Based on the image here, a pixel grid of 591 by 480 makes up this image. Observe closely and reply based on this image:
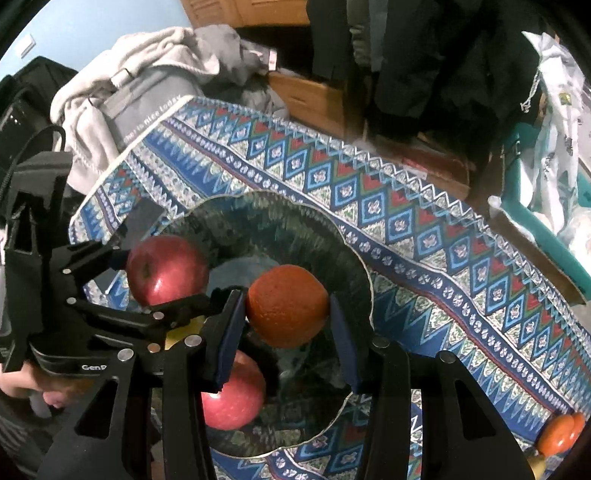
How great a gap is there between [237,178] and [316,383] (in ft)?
0.855

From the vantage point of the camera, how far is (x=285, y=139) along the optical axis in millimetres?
290

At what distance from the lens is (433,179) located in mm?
485

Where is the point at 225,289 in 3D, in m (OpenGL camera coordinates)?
(-0.074, -0.053, -0.237)

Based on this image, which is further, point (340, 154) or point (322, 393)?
point (340, 154)

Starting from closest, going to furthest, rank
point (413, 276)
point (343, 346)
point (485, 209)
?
point (343, 346) < point (413, 276) < point (485, 209)

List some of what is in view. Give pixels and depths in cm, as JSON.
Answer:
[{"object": "pink-red apple", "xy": [233, 396], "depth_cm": 13.4}, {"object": "orange", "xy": [287, 307], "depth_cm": 11.0}]

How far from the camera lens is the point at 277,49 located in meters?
0.664

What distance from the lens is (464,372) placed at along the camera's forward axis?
5.6 centimetres

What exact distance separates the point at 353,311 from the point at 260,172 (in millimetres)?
241

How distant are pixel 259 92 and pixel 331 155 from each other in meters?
0.622

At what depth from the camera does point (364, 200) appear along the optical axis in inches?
9.50

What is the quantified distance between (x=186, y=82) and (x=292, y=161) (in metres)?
0.366

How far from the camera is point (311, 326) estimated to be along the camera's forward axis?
0.113m

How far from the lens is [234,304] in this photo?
103 mm

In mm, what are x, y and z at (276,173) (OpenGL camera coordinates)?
(-24, 84, -285)

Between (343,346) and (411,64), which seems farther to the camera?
(411,64)

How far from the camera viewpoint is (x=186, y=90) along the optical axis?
0.405 meters
